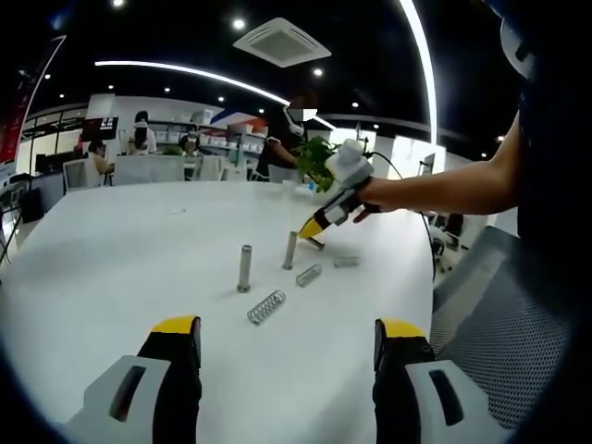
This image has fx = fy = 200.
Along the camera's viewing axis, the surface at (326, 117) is 5001 millimetres out.
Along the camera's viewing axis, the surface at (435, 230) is 2344 millimetres out.
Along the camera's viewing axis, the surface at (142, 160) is 831 millimetres out.
